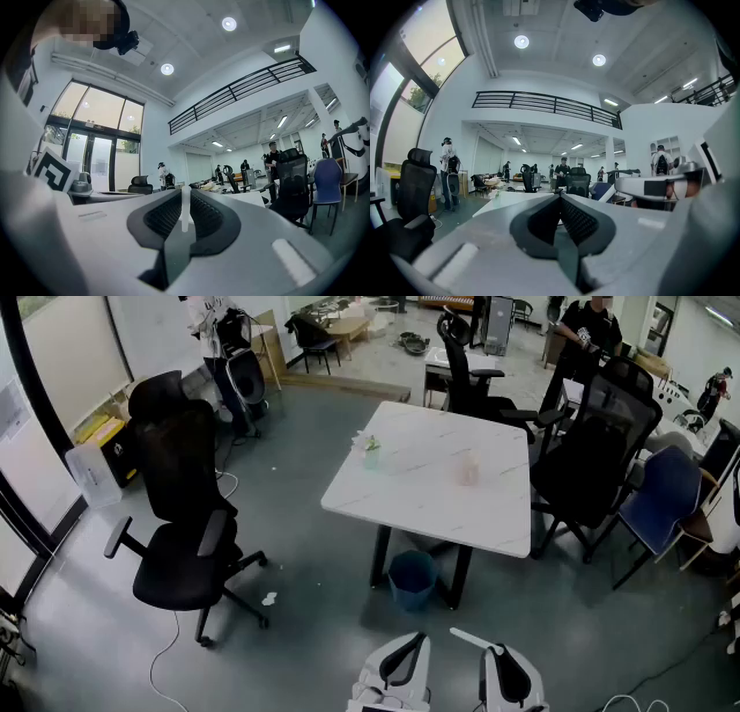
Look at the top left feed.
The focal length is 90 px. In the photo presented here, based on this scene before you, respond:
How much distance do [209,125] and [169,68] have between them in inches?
106.15

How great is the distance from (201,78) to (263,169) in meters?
6.37

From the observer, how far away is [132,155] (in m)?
2.96

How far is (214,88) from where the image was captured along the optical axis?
9.379 ft

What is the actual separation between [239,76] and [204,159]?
5.06 meters

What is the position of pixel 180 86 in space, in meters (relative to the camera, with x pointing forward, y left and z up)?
(3.805, 0.287, 2.963)

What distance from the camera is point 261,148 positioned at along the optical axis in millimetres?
4781

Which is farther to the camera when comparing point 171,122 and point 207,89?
point 171,122

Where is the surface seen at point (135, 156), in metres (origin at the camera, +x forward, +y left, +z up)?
(3.025, 1.903, -0.355)

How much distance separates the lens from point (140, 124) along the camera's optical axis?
3468mm

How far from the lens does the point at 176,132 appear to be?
3.58 m

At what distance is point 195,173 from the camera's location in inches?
196.91

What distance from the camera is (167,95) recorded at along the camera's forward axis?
4.25 meters

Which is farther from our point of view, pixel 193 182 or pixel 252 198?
pixel 193 182

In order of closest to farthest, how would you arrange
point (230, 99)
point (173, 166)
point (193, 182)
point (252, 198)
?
point (252, 198)
point (230, 99)
point (173, 166)
point (193, 182)

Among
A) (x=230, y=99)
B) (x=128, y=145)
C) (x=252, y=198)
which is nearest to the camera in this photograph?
(x=252, y=198)

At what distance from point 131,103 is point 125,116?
798 mm

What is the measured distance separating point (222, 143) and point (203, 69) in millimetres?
3832

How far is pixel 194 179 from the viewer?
15.728ft

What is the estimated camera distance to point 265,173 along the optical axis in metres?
4.38

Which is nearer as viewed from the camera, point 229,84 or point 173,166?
point 229,84

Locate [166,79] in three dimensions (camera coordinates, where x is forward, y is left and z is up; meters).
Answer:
(3.576, 0.927, 3.251)

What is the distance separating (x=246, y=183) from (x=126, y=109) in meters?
6.55
